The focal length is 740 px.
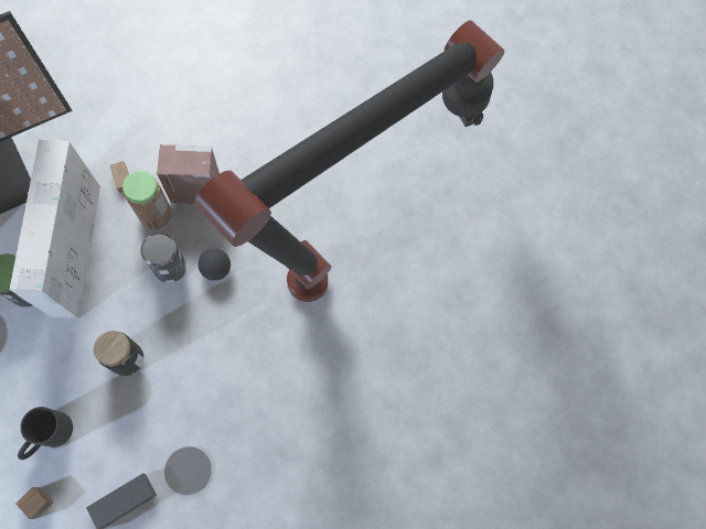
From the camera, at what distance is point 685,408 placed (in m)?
1.47

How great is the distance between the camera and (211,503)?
1.37m

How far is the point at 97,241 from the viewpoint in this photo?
150.8 centimetres

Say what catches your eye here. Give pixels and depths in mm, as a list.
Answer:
- block (119,174): 1528 mm
- box (185,170): 1408 mm

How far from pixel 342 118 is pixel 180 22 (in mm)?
860

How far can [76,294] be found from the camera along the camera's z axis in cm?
143.9

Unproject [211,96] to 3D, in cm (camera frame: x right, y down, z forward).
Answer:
(-30.9, -36.6, 161.8)

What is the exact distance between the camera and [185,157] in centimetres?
141.5

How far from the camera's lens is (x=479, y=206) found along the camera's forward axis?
1.57 metres

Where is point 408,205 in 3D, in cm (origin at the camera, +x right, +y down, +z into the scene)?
(11.7, -12.4, 156.7)

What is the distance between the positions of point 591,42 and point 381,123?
0.93 metres

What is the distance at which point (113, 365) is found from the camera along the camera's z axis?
1.33m

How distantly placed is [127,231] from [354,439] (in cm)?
62.1

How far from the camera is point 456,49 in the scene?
1092 mm

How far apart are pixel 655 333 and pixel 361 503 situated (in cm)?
68.6

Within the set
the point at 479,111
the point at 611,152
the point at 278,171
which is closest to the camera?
the point at 278,171

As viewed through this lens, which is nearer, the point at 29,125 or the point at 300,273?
the point at 300,273

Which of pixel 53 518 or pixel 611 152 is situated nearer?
pixel 53 518
